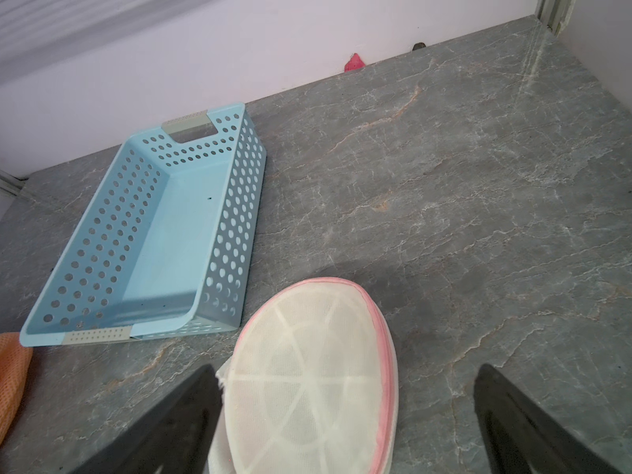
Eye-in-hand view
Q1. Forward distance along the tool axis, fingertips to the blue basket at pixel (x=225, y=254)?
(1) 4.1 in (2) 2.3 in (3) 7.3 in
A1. (3) 7.3 in

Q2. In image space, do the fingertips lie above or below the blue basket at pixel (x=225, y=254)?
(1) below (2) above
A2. (1) below

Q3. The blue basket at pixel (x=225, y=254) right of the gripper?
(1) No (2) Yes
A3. (1) No

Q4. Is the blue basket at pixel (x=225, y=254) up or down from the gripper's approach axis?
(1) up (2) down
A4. (2) down

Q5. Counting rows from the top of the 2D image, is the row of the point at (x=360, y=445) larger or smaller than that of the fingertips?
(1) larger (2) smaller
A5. (1) larger

